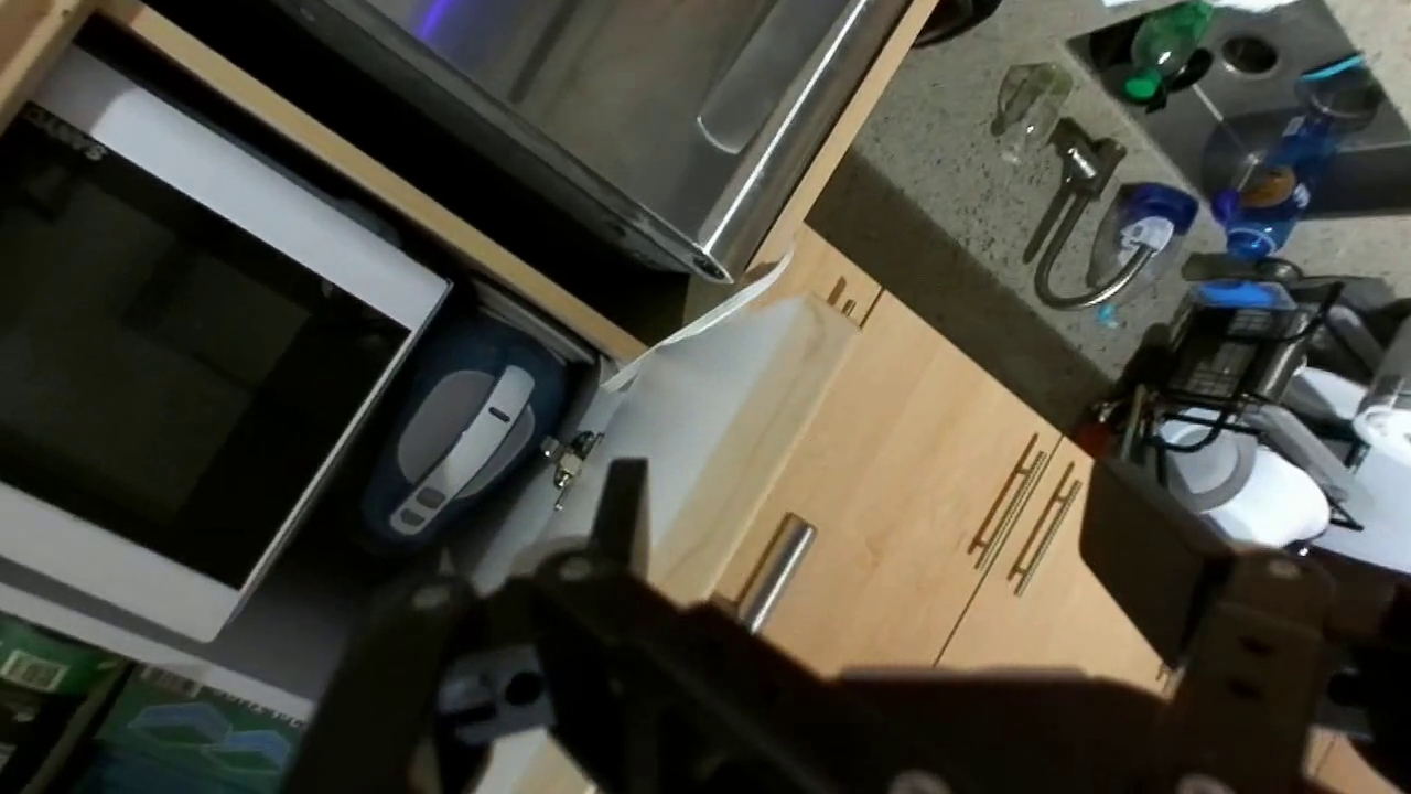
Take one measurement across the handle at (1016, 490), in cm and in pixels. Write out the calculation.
Actual size ≈ 20.9 cm
Edge pixels: (975, 562), (1039, 451)
Apparent size = sqrt((1039 - 975)^2 + (562 - 451)^2) = 128 px
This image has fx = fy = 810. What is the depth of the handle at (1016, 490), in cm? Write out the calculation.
Depth = focal length * actual size / apparent size = 810 * 20.9 / 128 = 132.3 cm
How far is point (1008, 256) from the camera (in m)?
1.81
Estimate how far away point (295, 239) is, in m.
0.51
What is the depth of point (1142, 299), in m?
1.94
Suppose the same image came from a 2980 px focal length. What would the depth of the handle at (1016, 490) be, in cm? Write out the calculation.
Depth = focal length * actual size / apparent size = 2980 * 20.9 / 128 = 486.6 cm
